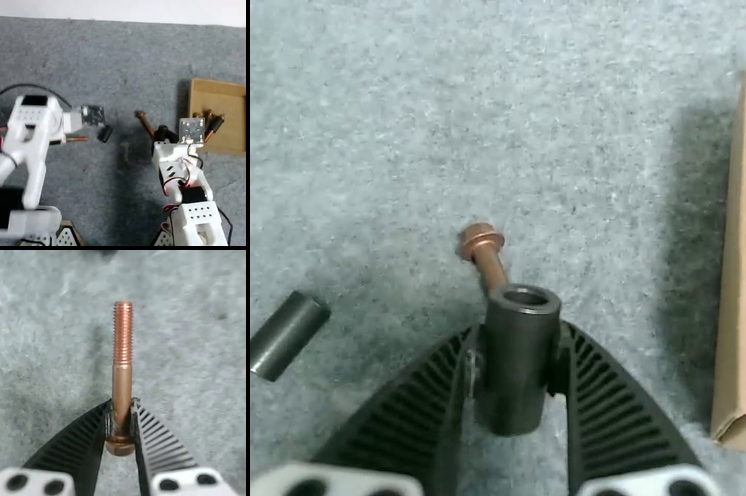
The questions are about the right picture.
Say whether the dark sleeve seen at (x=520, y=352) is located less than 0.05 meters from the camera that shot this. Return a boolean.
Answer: false
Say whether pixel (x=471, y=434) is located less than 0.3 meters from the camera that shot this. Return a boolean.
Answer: true
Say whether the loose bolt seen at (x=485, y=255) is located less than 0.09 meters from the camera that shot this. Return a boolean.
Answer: false
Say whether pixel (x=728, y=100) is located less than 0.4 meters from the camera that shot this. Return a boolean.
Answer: true
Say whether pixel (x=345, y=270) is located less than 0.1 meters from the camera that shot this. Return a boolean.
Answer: false
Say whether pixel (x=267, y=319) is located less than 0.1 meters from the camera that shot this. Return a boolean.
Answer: false
